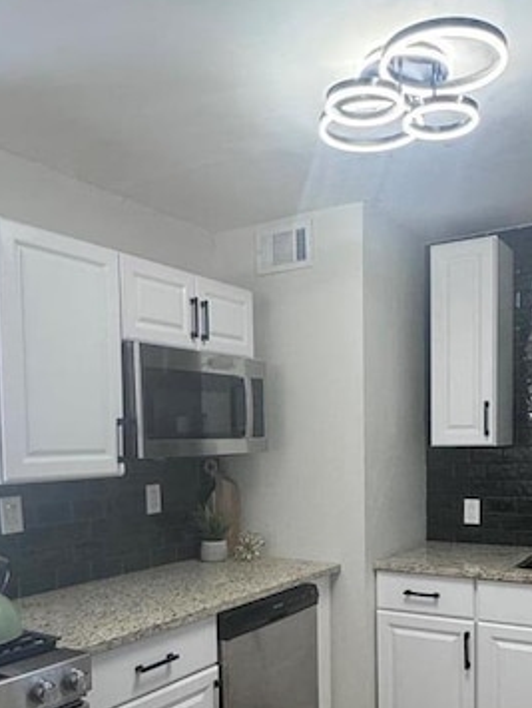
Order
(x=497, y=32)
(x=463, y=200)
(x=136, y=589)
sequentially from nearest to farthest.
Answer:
(x=497, y=32), (x=136, y=589), (x=463, y=200)

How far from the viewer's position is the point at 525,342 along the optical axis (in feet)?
11.0

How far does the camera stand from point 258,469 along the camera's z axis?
3.25 metres

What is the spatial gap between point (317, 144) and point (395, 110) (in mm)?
638

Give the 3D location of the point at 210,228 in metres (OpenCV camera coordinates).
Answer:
(-0.24, -0.53, 3.42)

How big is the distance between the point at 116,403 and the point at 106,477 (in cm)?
32

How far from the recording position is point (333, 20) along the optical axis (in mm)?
1814

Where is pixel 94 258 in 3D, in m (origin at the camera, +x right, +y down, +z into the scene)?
(-0.56, -0.28, 2.48)

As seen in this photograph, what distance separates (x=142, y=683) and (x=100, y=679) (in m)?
0.16

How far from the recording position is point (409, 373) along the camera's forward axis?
3392 mm

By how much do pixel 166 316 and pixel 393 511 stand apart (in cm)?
136

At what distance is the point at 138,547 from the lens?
2855 millimetres

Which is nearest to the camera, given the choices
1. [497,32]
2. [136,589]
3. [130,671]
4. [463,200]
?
[497,32]

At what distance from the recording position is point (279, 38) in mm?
1899

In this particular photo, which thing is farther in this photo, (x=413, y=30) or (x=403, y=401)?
(x=403, y=401)

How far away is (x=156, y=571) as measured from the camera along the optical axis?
9.32 ft

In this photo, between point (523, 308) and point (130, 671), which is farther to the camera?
point (523, 308)

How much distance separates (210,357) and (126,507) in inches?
28.0

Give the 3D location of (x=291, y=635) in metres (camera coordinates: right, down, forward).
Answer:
(0.10, 1.14, 2.62)

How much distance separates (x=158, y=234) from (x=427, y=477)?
69.1 inches

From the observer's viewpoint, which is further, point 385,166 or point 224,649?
point 385,166

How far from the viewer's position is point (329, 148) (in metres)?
2.55

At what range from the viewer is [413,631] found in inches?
109
